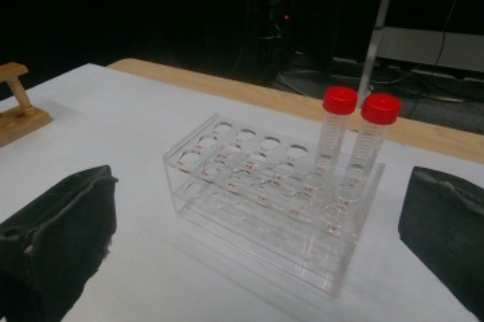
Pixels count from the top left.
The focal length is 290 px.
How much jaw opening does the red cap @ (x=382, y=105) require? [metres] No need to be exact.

0.02

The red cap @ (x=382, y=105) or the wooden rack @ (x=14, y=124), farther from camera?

wooden rack

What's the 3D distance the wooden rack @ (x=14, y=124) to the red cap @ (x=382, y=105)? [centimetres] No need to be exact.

46

